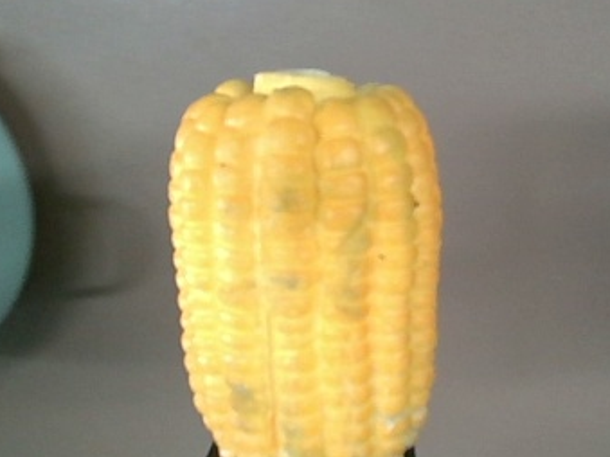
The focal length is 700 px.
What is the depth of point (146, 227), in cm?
48.5
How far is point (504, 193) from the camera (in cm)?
45.0
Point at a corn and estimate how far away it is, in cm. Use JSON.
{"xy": [303, 173], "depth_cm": 10.9}
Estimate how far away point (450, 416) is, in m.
0.495
